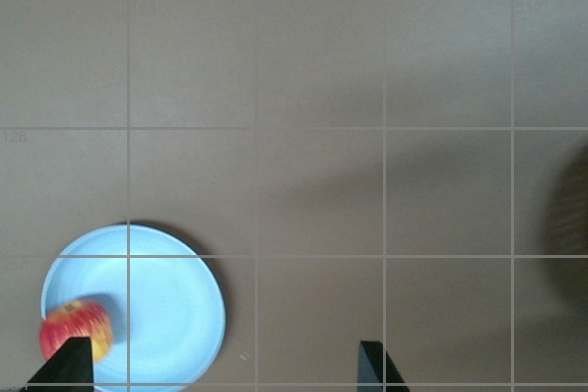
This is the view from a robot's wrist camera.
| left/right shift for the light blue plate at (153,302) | 10.5 cm to the left |
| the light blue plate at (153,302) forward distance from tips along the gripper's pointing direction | 33.7 cm |
